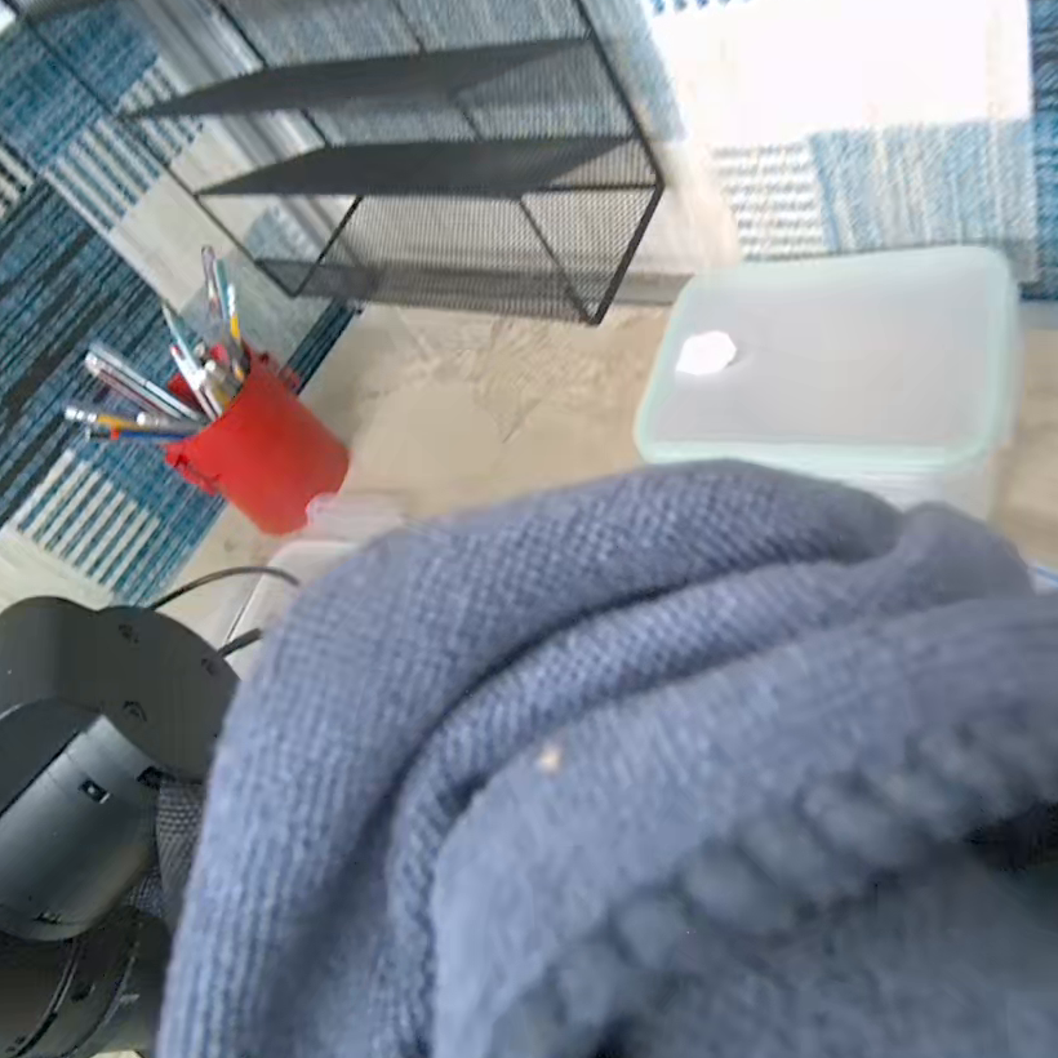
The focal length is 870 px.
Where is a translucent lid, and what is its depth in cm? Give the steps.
Position in the image: (859, 363)
Edge pixels: (660, 352), (1016, 360)
Apparent size = sqrt((1016 - 660)^2 + (360 - 352)^2) = 356 px
True size: about 19.6 cm
Distance = focal length * true size / apparent size = 870 * 19.6 / 356 = 47.9 cm
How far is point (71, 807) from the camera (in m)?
0.22
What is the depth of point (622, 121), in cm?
58.7
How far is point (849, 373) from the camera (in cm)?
46.7
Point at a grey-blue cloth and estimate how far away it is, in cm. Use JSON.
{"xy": [712, 1040], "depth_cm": 6.3}
